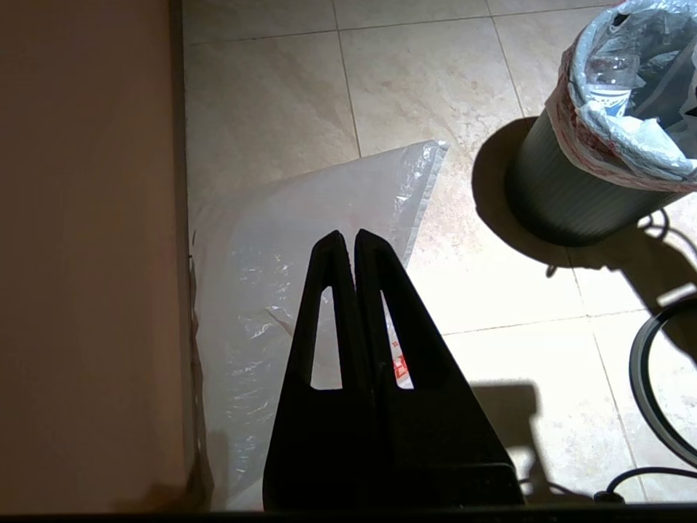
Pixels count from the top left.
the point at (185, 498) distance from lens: 51.9 cm
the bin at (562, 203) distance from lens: 68.6 cm
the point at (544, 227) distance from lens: 76.8 cm
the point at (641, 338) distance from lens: 75.1 cm
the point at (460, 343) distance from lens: 73.6 cm
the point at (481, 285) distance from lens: 76.9 cm
